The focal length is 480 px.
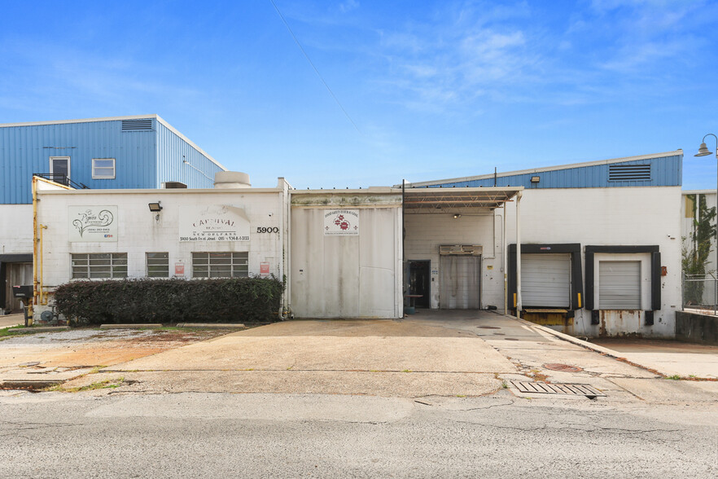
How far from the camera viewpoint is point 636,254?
67.8ft

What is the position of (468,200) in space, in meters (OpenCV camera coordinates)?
(4.40, -1.56, 19.30)

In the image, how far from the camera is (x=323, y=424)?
5285 millimetres

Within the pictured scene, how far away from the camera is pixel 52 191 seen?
1669 centimetres

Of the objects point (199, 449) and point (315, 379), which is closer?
point (199, 449)

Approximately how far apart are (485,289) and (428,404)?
15759 millimetres

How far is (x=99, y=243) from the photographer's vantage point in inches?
655

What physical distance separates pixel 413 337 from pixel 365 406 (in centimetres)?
636

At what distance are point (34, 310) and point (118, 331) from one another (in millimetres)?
4280

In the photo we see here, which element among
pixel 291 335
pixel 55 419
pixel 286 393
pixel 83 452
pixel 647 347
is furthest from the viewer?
pixel 647 347

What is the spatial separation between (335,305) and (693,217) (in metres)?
20.7

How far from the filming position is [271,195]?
654 inches

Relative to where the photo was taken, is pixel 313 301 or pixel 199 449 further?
pixel 313 301

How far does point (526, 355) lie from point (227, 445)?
273 inches

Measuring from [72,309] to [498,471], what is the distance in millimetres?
15527

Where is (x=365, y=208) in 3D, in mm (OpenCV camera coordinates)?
(245, -1112, 17016)

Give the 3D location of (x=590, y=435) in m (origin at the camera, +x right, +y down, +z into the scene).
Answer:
(2.37, 2.00, 4.91)

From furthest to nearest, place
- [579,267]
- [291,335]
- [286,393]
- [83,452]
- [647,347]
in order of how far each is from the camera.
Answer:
1. [579,267]
2. [647,347]
3. [291,335]
4. [286,393]
5. [83,452]

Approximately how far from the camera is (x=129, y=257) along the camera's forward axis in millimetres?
16609

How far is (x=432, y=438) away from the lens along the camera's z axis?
15.8 ft

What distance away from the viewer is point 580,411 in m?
5.77

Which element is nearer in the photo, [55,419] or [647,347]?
[55,419]

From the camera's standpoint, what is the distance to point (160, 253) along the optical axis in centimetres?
1664
